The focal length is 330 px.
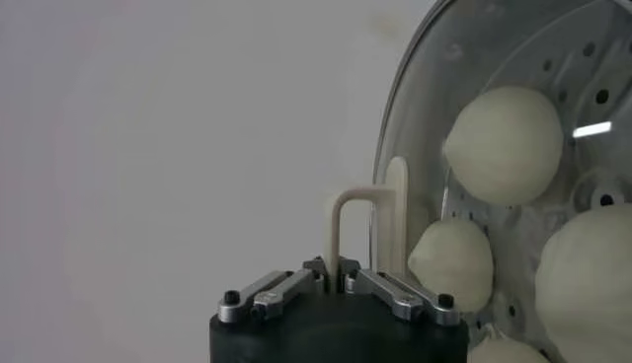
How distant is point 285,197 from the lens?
1.632 feet

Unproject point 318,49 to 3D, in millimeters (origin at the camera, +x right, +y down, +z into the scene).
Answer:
(1, -214, 522)

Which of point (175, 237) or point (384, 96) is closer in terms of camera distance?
point (175, 237)

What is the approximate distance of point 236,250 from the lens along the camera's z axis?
485mm

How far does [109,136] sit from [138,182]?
8.5cm

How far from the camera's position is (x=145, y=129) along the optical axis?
0.493m

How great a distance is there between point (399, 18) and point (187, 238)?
0.488m

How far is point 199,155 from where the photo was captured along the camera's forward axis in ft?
1.622

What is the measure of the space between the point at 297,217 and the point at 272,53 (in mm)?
263

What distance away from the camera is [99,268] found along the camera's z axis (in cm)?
47.0

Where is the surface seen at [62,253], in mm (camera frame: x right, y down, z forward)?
(-371, 102, 468)

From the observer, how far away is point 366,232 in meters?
0.505

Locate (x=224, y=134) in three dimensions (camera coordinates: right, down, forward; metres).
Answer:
(-0.143, -0.074, 0.500)

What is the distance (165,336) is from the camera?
466 mm

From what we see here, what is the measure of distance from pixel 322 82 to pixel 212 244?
30.2 centimetres

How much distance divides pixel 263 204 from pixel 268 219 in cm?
2.4

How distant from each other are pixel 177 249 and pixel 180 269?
31 millimetres

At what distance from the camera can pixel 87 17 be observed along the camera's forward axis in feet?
1.651

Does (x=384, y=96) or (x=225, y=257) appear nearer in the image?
(x=225, y=257)

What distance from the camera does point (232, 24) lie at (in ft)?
1.697
